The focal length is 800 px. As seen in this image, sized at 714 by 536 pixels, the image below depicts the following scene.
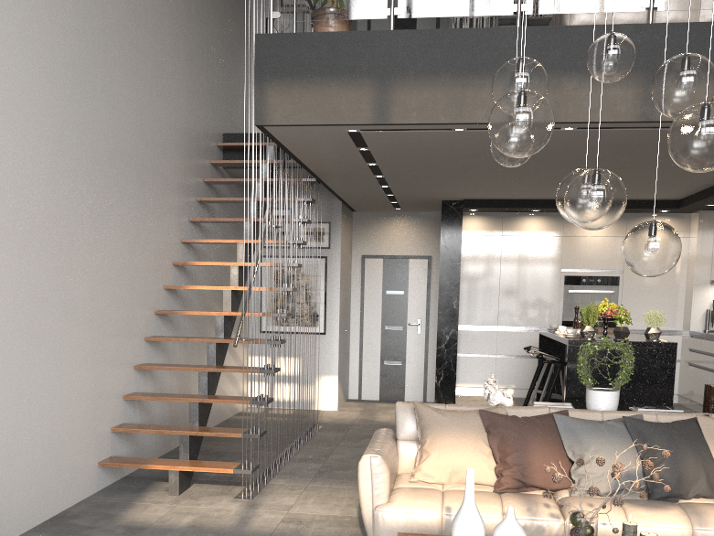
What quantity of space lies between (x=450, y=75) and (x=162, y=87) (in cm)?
290

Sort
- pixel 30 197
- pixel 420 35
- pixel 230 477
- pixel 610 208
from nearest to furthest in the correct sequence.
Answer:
pixel 610 208, pixel 30 197, pixel 420 35, pixel 230 477

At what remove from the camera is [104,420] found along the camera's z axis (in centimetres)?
591

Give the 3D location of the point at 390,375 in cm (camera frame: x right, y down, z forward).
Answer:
(48, 152, 1133)

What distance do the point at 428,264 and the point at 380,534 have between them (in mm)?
7292

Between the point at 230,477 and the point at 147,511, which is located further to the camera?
the point at 230,477

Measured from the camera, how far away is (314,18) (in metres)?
5.78

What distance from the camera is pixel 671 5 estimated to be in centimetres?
552

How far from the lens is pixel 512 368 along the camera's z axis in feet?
33.2

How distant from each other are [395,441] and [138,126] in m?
3.44

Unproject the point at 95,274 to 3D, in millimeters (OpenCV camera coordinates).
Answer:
(-1902, 50, 5830)

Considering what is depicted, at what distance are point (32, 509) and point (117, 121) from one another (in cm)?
301

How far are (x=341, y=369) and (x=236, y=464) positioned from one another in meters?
4.77

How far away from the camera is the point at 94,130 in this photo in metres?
5.89

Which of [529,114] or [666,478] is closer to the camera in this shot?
[529,114]

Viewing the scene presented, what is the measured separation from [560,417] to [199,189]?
15.9 ft

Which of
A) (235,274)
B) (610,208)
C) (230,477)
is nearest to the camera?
(610,208)

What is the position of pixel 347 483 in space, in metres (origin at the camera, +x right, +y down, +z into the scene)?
(-0.07, 1.71, 6.22)

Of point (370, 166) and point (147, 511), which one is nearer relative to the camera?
point (147, 511)

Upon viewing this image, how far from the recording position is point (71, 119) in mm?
5541

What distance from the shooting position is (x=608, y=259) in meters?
10.0

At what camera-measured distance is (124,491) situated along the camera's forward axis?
18.9 ft

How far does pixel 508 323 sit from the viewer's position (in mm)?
10143
